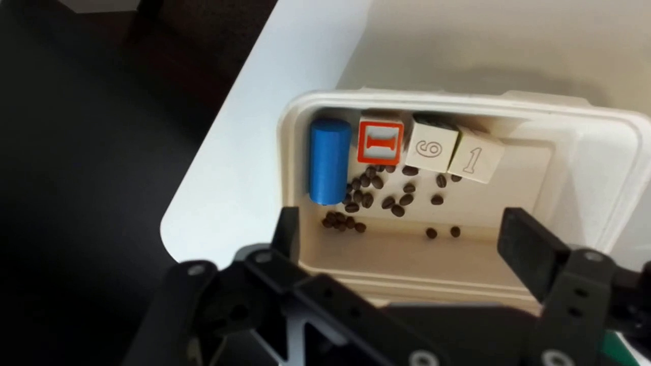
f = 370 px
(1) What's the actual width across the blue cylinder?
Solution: 0.029 m
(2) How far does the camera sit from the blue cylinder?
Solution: 0.259 m
